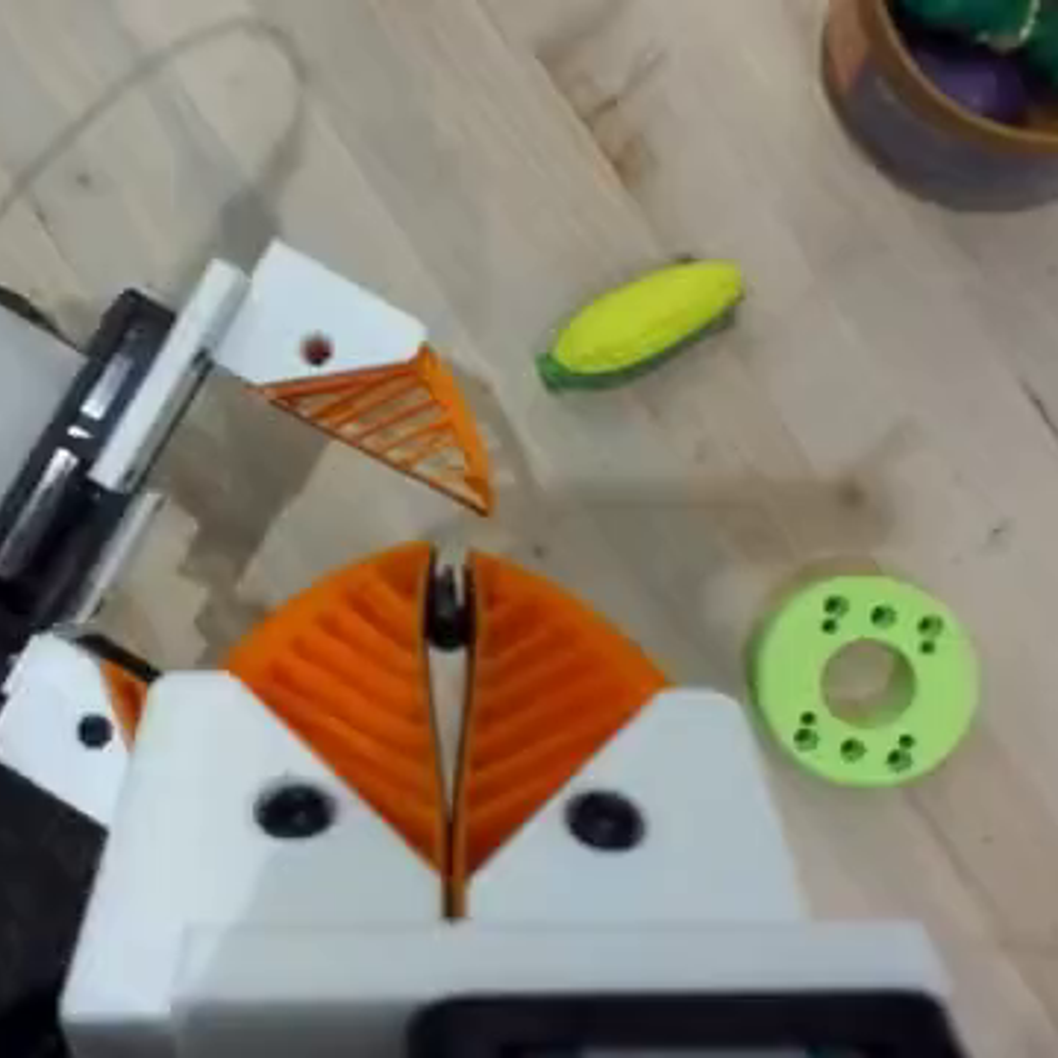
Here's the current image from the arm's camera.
**The yellow vegetable at (656, 312) — real length (centimetres)?**
9.3

**Planning a pinch grasp on the yellow vegetable at (656, 312): how wide is it (centimetres)?**
3.4

**How wide should I open the fingers to get around the lime-green holed disc at (880, 750) (centimetres)?**
9.1

**how far the lime-green holed disc at (880, 750) from the yellow vegetable at (656, 312)
Use centimetres.**
20.5

